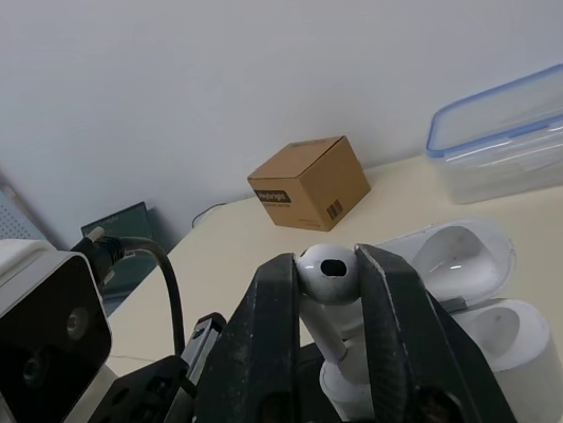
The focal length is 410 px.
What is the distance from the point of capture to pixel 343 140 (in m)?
0.572

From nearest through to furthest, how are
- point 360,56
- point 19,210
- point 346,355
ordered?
1. point 346,355
2. point 360,56
3. point 19,210

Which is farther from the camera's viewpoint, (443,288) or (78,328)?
(78,328)

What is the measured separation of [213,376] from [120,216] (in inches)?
43.15

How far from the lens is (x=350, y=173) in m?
0.578

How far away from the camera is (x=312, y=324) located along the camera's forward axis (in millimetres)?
102

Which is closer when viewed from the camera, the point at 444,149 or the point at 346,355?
the point at 346,355

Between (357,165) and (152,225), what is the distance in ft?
2.116

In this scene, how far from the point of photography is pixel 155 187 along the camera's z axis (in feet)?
3.155

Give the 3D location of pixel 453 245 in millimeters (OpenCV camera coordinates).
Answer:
(40, 8, 95)

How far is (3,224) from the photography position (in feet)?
4.184

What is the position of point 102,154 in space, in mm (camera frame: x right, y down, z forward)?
(-420, -132, 978)

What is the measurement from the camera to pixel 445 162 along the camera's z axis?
1.401ft

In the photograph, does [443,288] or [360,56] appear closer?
[443,288]

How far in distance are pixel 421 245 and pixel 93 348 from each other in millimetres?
105

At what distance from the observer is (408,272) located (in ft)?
0.265

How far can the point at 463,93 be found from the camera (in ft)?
1.748

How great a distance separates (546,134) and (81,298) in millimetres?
405

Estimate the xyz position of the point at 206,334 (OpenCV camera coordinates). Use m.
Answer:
(-0.028, 0.047, 0.155)

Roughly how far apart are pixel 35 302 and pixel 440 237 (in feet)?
0.336

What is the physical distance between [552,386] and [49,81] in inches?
41.38

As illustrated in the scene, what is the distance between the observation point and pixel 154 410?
0.383ft

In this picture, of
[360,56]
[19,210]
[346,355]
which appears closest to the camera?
[346,355]
